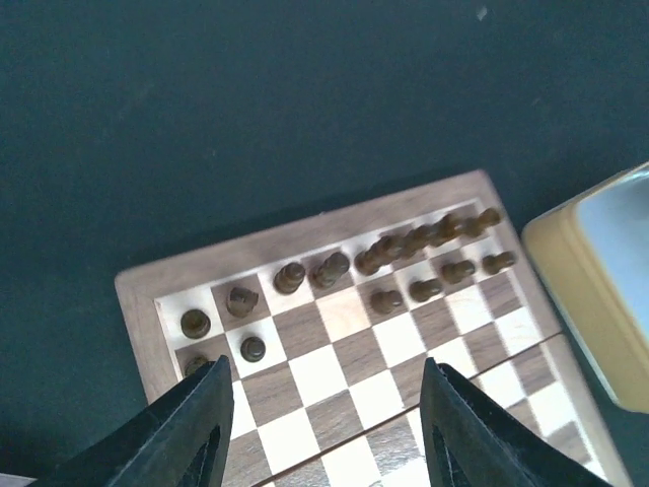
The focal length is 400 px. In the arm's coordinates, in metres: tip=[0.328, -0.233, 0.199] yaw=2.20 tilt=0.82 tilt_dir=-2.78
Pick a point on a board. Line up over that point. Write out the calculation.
Board: pixel (339, 372)
Where the gripper would land: (259, 383)
Offset right in the image ~ 0.051 m
Offset up in the image ~ 0.007 m
Image right, in the arm's axes = (cos(yaw), sin(yaw)) = (cos(2.20), sin(2.20)) = (-0.589, 0.808)
Image up, in the arm's axes = (-sin(yaw), cos(yaw)) = (-0.808, -0.589)
Move = offset right * image right + offset up * image up = 0.051 * (-0.589, 0.808) + 0.007 * (-0.808, -0.589) = (-0.036, 0.037) m
Goal = tip + move = (0.328, -0.233) + (-0.036, 0.037) = (0.292, -0.196) m
Length of the move = sqrt((-0.036)**2 + 0.037**2) = 0.052 m
Lined up before the move (within 0.02 m)? 0.052 >= 0.02, so no
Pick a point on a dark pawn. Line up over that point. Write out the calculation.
Dark pawn: pixel (195, 322)
Where the gripper would land: (259, 383)
Offset right in the image ~ -0.040 m
Offset up in the image ~ 0.030 m
Image right, in the arm's axes = (cos(yaw), sin(yaw)) = (cos(2.20), sin(2.20)) = (-0.589, 0.808)
Image up, in the arm's axes = (-sin(yaw), cos(yaw)) = (-0.808, -0.589)
Move = offset right * image right + offset up * image up = -0.040 * (-0.589, 0.808) + 0.030 * (-0.808, -0.589) = (-0.001, -0.050) m
Goal = tip + move = (0.328, -0.233) + (-0.001, -0.050) = (0.327, -0.283) m
Length of the move = sqrt((-0.001)**2 + (-0.050)**2) = 0.050 m
Lined up before the move (within 0.02 m)? 0.050 >= 0.02, so no
